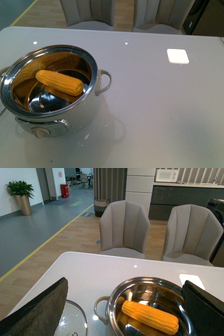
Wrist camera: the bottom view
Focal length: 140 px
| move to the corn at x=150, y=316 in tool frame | 3.9 inches right / 10.9 inches down / 6.8 inches forward |
